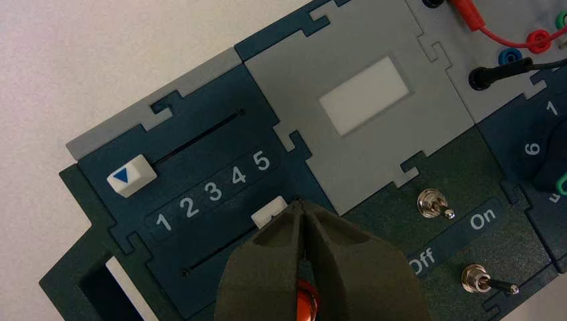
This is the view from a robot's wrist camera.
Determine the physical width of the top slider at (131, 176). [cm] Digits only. 1.9
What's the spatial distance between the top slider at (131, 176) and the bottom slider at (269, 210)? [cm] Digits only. 6.7
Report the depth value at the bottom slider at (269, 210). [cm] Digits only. 14.8
